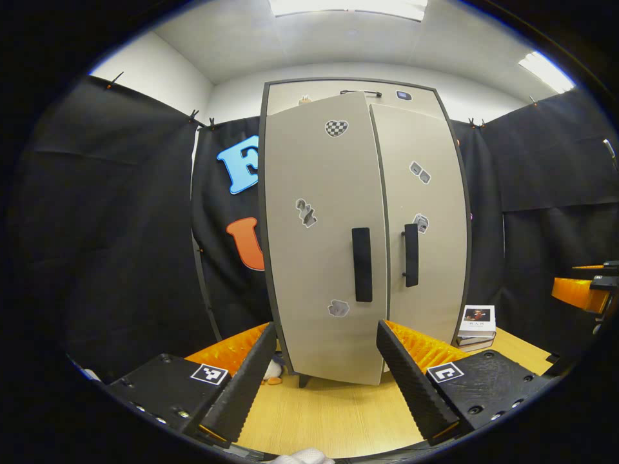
So how far away from us is the point at x=242, y=262 in this picture?
96.8 cm.

At what distance from the camera does the point at x=460, y=142 appear?
84.9 cm.

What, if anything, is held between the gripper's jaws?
Nothing is held; the jaws are open and empty.

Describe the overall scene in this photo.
A tall, pale two-door cabinet with dark handles and several stickers stands on a light wood-look floor. Black curtains hang around it, with large blue and orange letters on the left and a small stack of what look like books or boxes on the right. The gripper's two jaws reach in from the bottom of the view.

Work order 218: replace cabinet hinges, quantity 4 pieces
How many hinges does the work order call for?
The work order calls for 4 pieces.

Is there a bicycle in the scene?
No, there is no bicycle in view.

How far does the spot @ x=365, y=245 lie from the point of view of this shot?
31.8 cm.

